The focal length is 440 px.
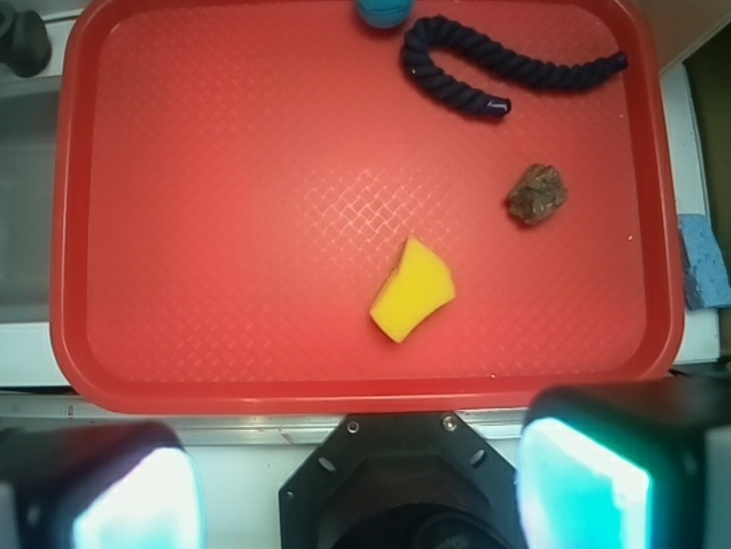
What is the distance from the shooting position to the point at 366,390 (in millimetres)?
276

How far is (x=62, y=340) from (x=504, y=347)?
0.287 metres

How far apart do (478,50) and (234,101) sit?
171 mm

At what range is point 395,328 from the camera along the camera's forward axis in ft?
0.860

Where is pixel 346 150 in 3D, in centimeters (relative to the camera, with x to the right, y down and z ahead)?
(-1.3, -8.4, 30.3)

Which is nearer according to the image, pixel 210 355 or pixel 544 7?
pixel 210 355

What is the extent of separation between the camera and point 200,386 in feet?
0.922

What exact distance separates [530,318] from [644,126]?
0.515 ft

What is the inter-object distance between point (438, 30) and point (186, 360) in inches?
10.99

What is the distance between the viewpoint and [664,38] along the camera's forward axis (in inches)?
11.48

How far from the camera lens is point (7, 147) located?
30.4cm

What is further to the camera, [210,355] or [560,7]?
[560,7]

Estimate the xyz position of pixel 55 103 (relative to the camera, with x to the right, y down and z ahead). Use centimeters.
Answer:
(-22.5, -12.5, 30.8)

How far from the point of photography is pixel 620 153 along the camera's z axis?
308mm

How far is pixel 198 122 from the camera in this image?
0.999 feet

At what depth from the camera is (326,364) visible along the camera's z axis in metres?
0.286

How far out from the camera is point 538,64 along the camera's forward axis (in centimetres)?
29.8

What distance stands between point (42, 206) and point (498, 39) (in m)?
0.346

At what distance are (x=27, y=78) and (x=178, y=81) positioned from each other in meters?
0.121

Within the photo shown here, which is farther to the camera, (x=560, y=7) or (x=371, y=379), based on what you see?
(x=560, y=7)

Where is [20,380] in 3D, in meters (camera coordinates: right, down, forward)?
(-0.238, 0.073, 0.285)
